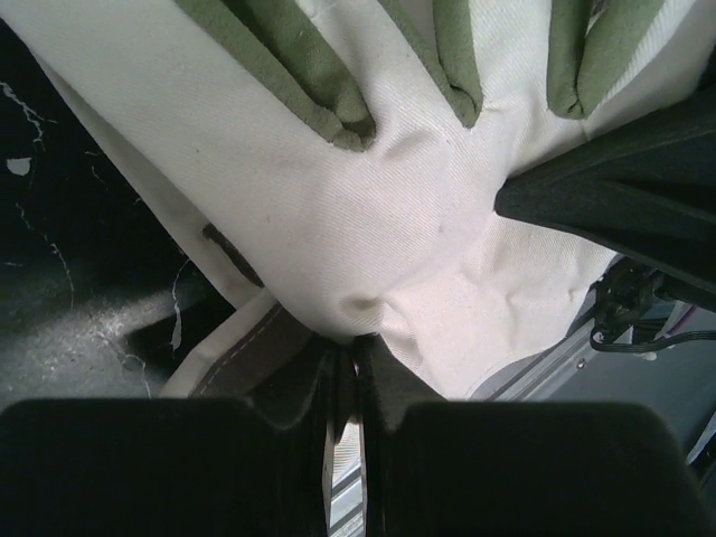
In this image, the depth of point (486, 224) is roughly 15.6 centimetres.
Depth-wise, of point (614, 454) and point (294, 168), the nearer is point (614, 454).
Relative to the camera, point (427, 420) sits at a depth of 3.3 centimetres.
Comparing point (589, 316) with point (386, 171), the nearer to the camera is point (386, 171).
